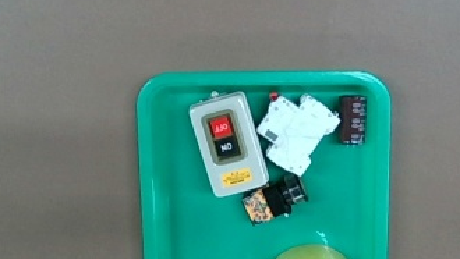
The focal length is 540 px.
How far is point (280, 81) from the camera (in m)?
0.567
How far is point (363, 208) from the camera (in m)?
0.606
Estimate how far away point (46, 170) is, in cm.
60.3
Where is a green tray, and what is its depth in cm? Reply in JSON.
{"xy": [207, 258], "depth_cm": 61.8}
